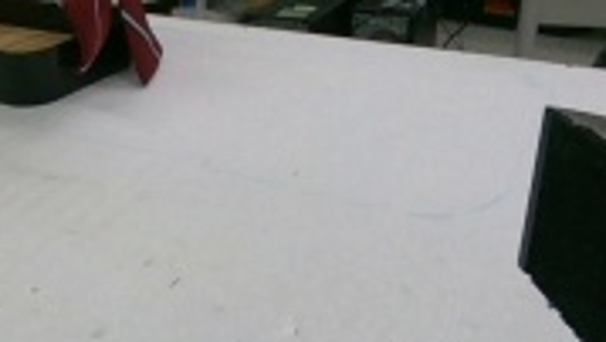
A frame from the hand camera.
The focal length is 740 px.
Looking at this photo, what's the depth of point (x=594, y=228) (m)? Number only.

0.100

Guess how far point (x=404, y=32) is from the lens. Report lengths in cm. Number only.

178.4

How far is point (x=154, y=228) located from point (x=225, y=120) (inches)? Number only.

4.2

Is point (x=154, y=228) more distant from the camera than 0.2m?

Yep

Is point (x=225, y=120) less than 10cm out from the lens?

Nope

